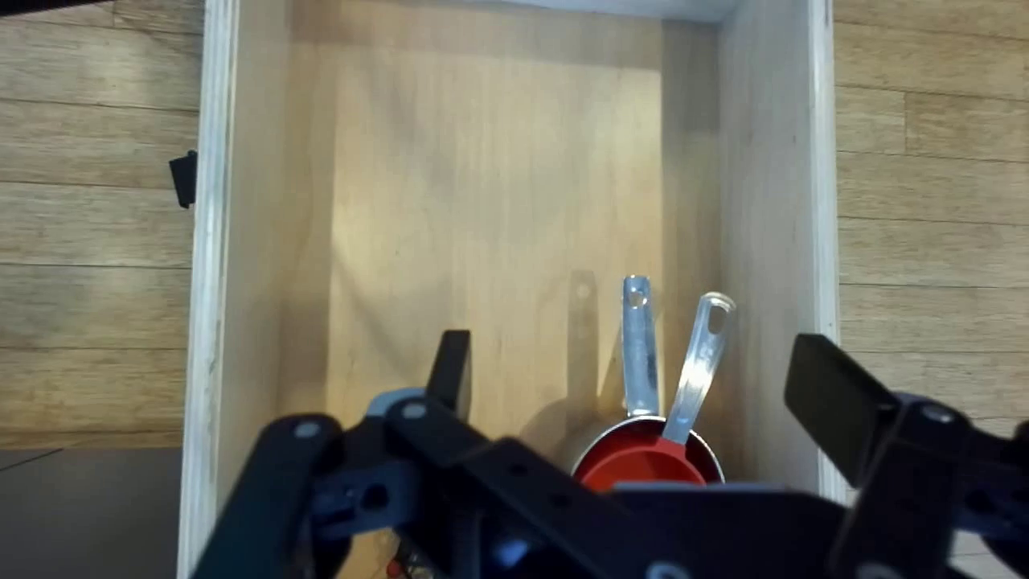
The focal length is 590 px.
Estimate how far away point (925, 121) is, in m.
1.180
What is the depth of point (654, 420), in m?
0.286
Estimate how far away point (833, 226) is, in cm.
25.9
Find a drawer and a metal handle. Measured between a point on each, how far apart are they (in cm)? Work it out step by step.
Drawer: at (477, 155), depth ≈ 32.8 cm
Metal handle: at (705, 351), depth ≈ 28.8 cm
Difference in the image plane ≈ 15.5 cm
Depth difference = 32.8 − 28.8 = 4.0 cm
Distance = √(difference in the image plane² + depth difference²) = √(15.5² + 4.0²) = 16.0 cm
